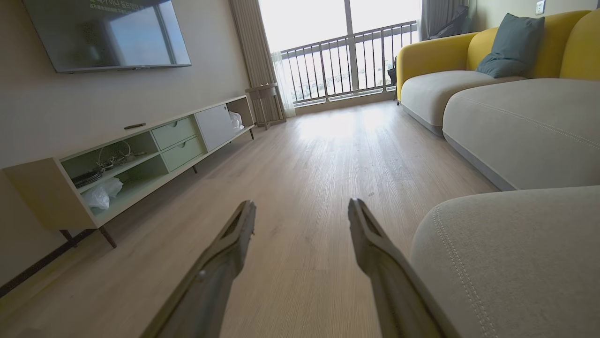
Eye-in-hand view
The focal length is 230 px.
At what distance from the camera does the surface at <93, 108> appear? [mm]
1356 millimetres from the camera.

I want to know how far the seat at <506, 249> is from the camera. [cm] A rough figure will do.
It's about 28 centimetres away.

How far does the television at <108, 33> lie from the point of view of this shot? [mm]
Around 1402 millimetres.

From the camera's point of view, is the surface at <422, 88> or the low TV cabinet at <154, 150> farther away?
The surface at <422, 88> is deeper.

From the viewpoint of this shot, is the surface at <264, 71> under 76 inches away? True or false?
False

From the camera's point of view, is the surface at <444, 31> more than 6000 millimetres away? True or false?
False

